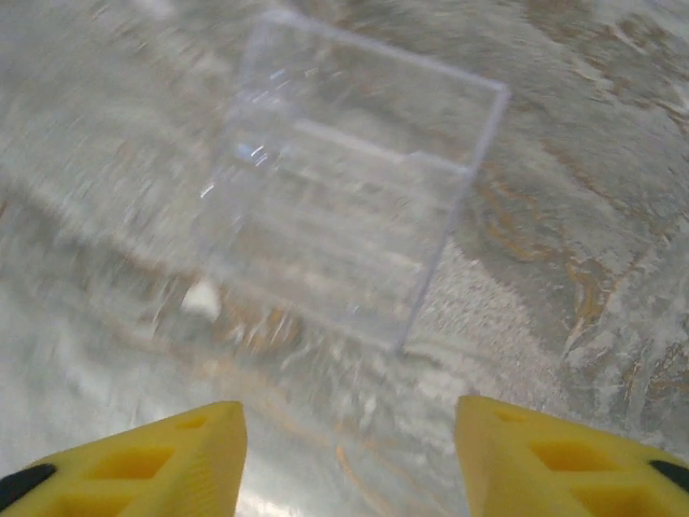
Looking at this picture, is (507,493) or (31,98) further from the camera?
(31,98)

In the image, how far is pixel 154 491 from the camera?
0.058 m

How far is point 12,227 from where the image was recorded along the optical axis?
0.790 feet

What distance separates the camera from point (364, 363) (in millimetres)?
215

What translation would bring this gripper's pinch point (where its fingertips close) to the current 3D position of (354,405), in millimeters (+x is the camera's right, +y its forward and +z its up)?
(3, 121, -39)

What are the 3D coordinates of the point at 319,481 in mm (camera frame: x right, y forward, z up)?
(-14, 213, -113)

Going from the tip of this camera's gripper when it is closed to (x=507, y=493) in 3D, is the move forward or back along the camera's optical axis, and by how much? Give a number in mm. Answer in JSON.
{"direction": "back", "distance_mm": 27}

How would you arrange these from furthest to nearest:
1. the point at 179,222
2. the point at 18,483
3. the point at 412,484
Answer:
1. the point at 179,222
2. the point at 412,484
3. the point at 18,483

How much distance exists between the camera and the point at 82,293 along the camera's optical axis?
23.3 centimetres

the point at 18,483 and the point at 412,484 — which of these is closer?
the point at 18,483

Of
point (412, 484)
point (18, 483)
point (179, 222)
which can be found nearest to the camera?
point (18, 483)

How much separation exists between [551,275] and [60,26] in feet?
1.027

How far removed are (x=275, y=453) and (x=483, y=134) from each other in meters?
0.198

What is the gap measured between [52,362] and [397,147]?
22.4cm

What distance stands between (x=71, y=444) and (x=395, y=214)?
215 mm

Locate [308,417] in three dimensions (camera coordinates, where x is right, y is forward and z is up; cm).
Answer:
(-1.9, 21.6, -8.1)

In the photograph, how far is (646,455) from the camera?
64 millimetres

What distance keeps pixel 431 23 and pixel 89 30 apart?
19.9 centimetres

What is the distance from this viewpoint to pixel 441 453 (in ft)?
0.682

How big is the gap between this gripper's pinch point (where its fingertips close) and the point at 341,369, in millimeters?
125

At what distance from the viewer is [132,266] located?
0.232 meters

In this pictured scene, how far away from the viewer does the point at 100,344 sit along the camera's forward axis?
0.754ft

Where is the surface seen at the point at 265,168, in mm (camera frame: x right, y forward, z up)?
(-44, 229, 49)

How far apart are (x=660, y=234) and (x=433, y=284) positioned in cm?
11.5

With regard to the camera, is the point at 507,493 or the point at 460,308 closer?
the point at 507,493

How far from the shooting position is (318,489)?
0.212 meters

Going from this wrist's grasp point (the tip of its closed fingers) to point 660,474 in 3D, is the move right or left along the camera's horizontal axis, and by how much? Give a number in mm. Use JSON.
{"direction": "right", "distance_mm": 43}
